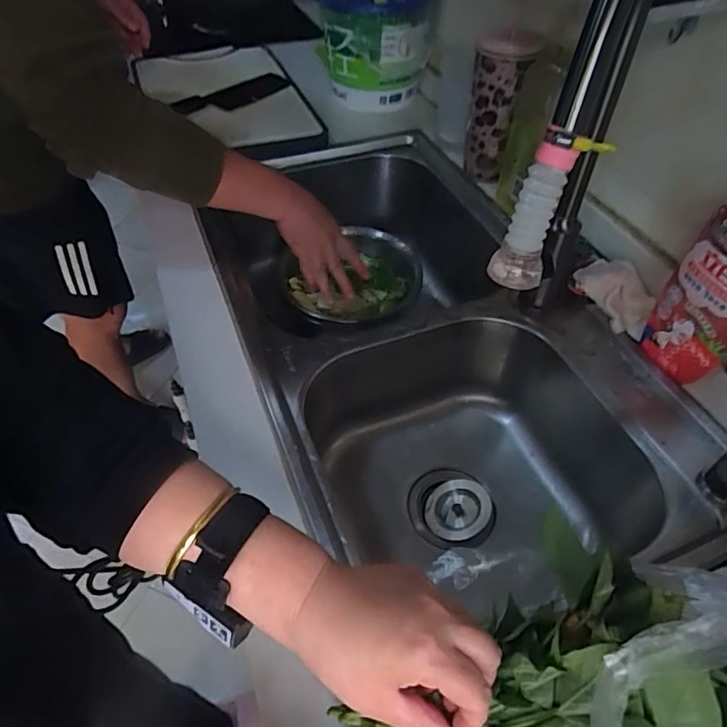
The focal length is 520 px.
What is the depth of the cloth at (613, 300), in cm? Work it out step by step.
Edges: (574, 272), (641, 339)
Physical span ≈ 11.8 cm
Span in pixels = √((641 − 574)² + (339 − 272)²) = 95 px
Depth = focal length × physical span / span in pixels = 520 × 11.8 / 95 = 64.6 cm
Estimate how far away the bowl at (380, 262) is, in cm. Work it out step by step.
Edges: (284, 273), (422, 274)
Physical span ≈ 22.7 cm
Span in pixels = √((422 − 284)² + (274 − 273)²) = 138 px
Depth = focal length × physical span / span in pixels = 520 × 22.7 / 138 = 85.5 cm
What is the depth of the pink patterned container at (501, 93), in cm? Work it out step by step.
Edges: (519, 31), (469, 176)
Physical span ≈ 23.1 cm
Span in pixels = √((519 − 469)² + (176 − 31)²) = 153 px
Depth = focal length × physical span / span in pixels = 520 × 23.1 / 153 = 78.5 cm
